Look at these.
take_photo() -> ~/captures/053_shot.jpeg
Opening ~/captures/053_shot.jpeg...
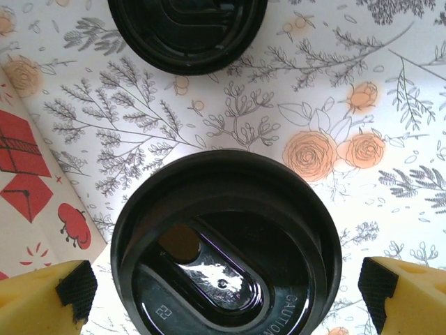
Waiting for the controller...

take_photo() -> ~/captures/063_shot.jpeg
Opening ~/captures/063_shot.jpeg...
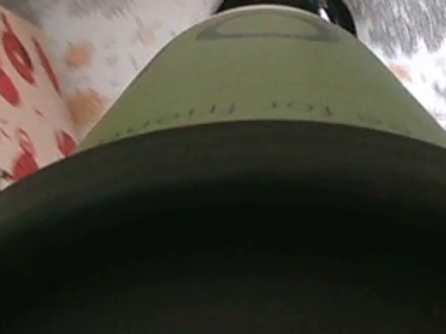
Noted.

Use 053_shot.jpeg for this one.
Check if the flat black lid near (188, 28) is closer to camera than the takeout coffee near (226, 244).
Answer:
No
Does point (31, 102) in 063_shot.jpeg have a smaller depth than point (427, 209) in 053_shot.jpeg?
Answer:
No
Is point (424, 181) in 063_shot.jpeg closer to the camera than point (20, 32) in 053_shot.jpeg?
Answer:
Yes
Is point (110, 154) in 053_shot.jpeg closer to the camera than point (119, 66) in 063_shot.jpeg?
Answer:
Yes
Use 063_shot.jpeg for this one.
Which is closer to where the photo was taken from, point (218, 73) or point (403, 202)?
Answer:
Point (403, 202)
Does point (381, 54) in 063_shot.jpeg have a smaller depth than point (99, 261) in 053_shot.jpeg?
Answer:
No
